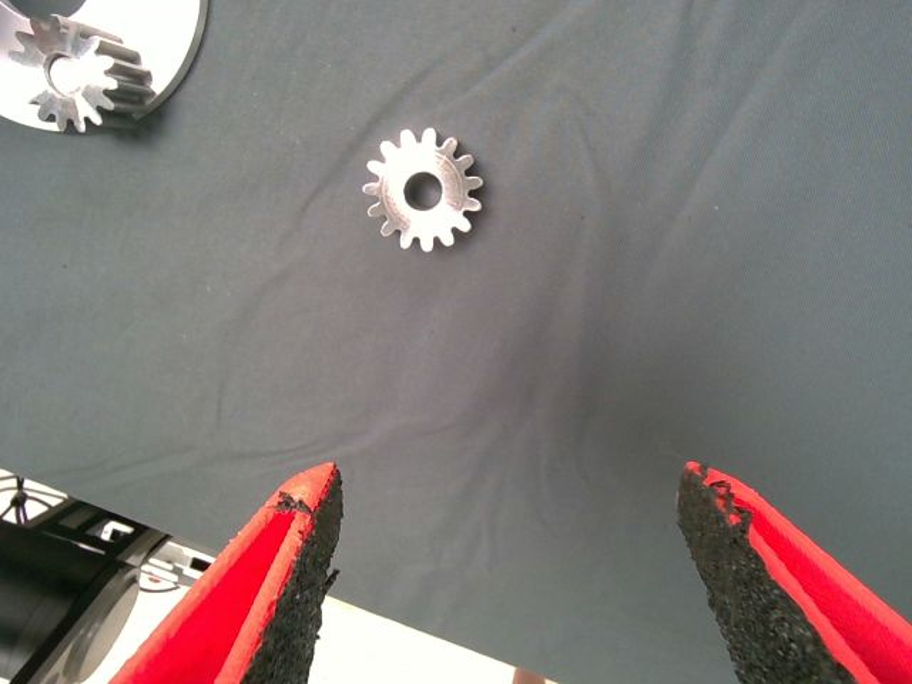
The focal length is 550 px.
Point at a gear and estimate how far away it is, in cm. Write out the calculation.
Position in the image: (409, 160)
Edges: (419, 241), (426, 128)
Size in pixels = √((426 - 419)² + (241 - 128)²) = 113 px
Actual size ≈ 4.9 cm
Depth = focal length × actual size / size in pixels = 550 × 4.9 / 113 = 23.8 cm
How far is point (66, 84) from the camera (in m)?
0.226
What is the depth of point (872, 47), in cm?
22.8
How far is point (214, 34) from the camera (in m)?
0.235
